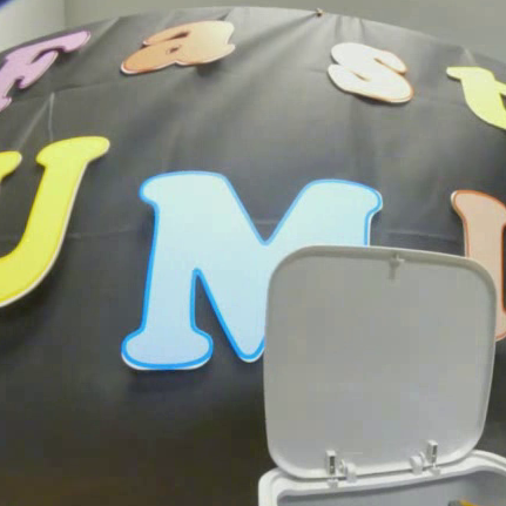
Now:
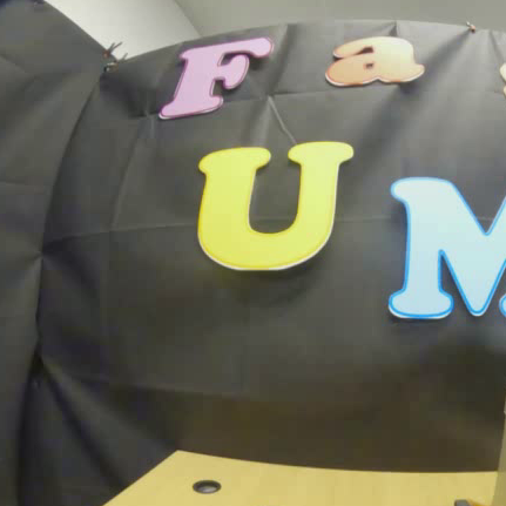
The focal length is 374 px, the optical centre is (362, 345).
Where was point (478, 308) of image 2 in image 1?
[250, 350]
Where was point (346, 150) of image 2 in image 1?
[102, 145]
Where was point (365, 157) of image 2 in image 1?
[126, 153]
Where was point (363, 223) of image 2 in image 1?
[108, 239]
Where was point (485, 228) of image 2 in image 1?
[265, 235]
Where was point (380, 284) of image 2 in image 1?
[118, 322]
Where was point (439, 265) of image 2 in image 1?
[194, 291]
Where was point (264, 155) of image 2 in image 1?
[15, 159]
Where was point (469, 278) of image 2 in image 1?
[235, 307]
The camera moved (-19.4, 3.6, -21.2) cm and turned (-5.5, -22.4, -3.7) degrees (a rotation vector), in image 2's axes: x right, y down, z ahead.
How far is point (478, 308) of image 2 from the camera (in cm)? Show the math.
In image 1: (250, 350)
Lens distortion: too large to triangulate
Depth by eye ≈ 77.4 cm
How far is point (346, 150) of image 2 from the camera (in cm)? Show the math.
In image 1: (102, 145)
Lens distortion: too large to triangulate
Depth by eye ≈ 76.0 cm
